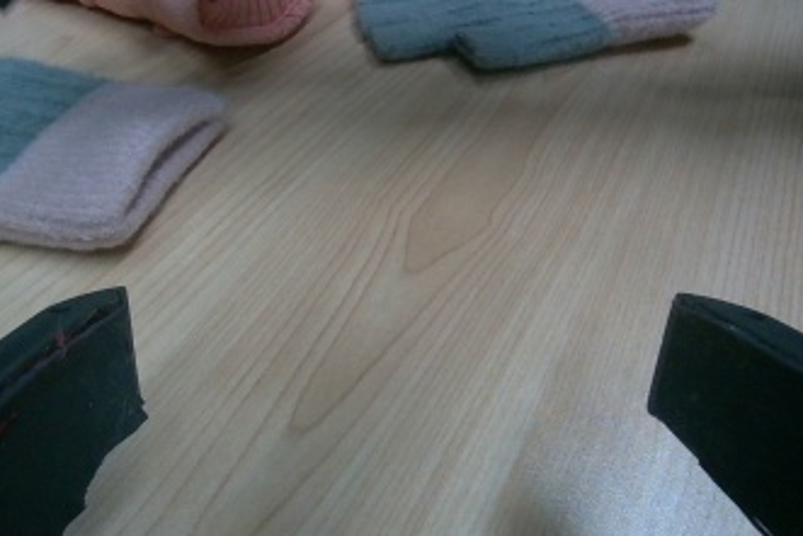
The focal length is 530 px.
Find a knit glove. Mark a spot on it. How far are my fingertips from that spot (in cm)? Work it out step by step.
Where the fingertips would meet: at (389, 326), depth ≈ 11.4 cm
Knit glove: at (503, 32), depth ≈ 23.3 cm
Ahead = object depth - fingertip depth = 23.3 - 11.4 = 11.9 cm
Right of the fingertips ≈ 6.1 cm
Down from the fingertips ≈ -12.3 cm
Straight-line distance = sqrt(ahead^2 + right^2 + down^2) = sqrt(11.9^2 + 6.1^2 + (-12.3)^2) = 18.2 cm
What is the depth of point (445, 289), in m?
0.152
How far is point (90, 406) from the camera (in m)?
0.075
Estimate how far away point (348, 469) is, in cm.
11.9
